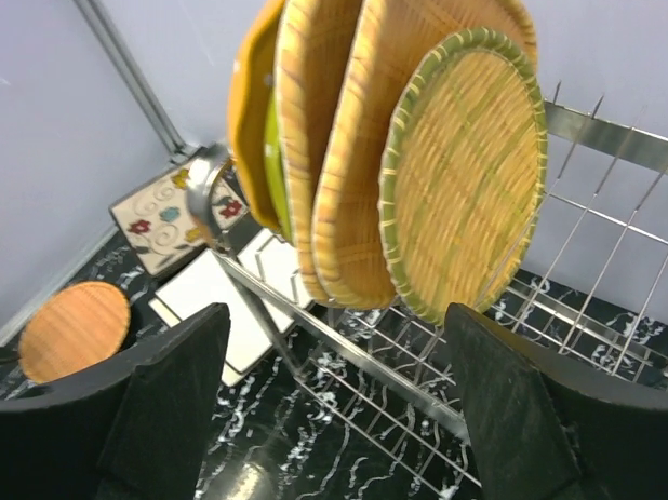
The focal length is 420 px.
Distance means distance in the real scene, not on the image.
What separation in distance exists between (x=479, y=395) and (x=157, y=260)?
0.709 m

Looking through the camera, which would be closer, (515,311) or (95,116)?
(515,311)

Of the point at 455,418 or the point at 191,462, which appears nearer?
the point at 191,462

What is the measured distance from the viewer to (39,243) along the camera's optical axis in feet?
2.589

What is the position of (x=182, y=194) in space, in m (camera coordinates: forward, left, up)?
(0.816, 0.291, 0.105)

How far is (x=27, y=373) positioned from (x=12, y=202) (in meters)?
0.290

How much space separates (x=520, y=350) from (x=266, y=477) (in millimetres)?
541

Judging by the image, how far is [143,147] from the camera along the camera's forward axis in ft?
2.954

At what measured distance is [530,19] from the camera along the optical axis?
0.887ft

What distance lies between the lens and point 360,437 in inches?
21.81

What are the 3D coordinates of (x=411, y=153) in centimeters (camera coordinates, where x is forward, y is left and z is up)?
(21.6, -3.9, 4.9)

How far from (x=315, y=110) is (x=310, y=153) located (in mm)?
18

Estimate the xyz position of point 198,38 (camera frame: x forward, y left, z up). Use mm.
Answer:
(636, 203, 317)

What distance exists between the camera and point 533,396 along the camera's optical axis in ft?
0.260

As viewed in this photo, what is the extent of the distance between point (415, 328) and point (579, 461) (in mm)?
575

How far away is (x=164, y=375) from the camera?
93mm

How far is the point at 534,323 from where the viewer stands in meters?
0.600

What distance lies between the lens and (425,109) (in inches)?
8.49

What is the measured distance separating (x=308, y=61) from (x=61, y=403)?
0.146m

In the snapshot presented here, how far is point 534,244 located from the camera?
1.952ft

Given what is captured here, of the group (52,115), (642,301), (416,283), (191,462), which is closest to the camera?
(191,462)

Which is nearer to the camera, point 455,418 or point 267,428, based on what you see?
point 455,418

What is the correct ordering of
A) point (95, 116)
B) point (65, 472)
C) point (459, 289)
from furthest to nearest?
point (95, 116) > point (459, 289) > point (65, 472)
